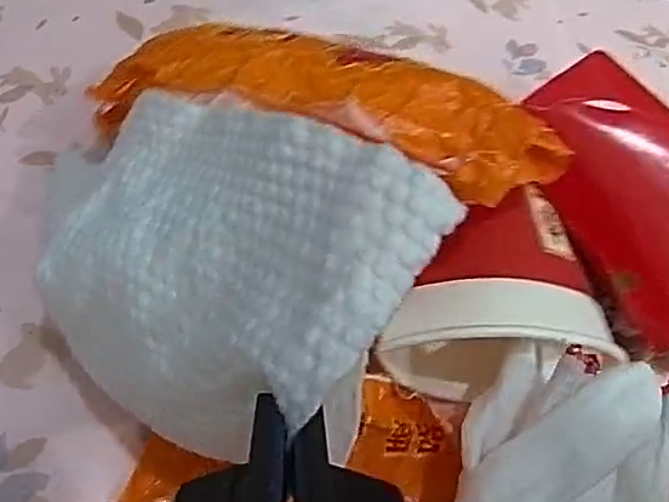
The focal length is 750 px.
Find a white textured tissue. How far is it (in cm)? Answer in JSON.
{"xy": [236, 256], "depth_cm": 15.8}
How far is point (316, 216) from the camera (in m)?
0.152
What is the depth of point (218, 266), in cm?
16.0
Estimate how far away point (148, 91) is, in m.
0.197
